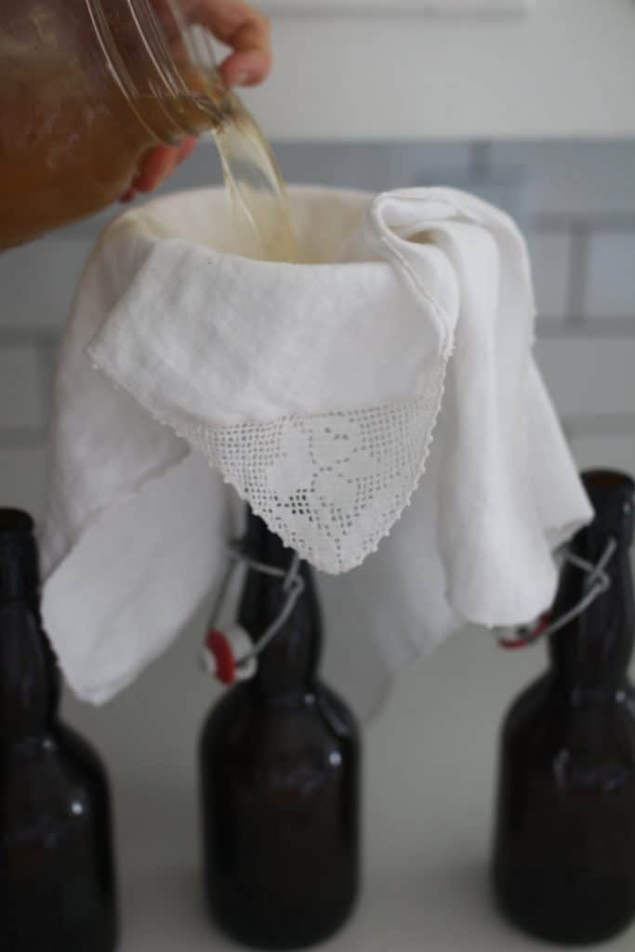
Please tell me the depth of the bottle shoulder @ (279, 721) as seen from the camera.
81.3 cm.
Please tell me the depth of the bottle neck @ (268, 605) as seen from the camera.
80.2 cm.
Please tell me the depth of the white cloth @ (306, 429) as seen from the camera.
67.9 cm.
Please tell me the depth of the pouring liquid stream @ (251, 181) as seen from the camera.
74.8 cm.
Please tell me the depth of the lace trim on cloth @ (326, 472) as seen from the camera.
67.8 cm.
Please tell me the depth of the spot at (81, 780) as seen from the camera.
78.9 cm.
